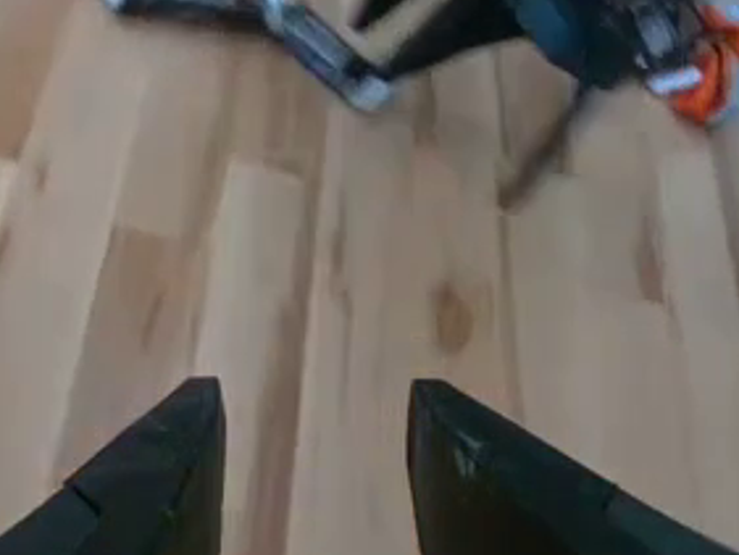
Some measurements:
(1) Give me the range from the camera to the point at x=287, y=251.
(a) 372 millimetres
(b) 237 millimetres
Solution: (a) 372 millimetres
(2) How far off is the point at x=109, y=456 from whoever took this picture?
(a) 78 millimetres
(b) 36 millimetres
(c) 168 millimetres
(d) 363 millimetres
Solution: (a) 78 millimetres
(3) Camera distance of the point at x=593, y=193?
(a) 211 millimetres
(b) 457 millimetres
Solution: (b) 457 millimetres
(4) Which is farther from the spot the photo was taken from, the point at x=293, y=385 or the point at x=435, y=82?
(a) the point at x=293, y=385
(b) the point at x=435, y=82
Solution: (b) the point at x=435, y=82
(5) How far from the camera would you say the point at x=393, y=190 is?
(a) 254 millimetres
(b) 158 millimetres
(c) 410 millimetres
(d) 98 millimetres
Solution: (c) 410 millimetres
